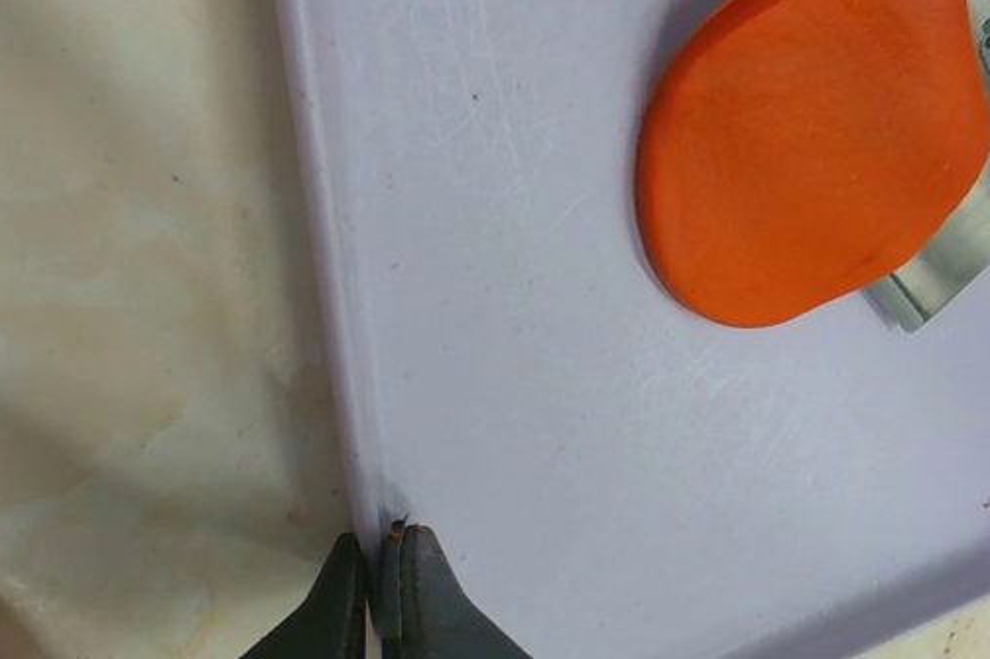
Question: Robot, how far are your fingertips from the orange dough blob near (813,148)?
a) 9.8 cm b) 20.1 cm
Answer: a) 9.8 cm

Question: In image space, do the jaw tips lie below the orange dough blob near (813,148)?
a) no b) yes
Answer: b) yes

